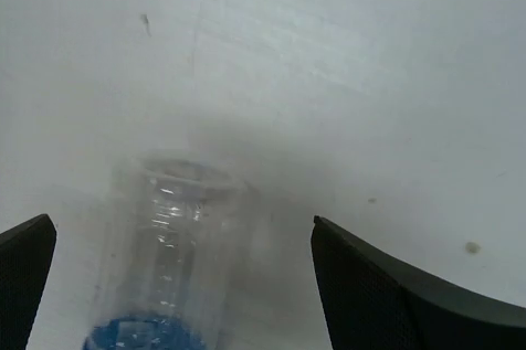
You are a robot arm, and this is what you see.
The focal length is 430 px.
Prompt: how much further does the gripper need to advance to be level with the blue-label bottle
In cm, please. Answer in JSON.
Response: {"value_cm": 3.1}

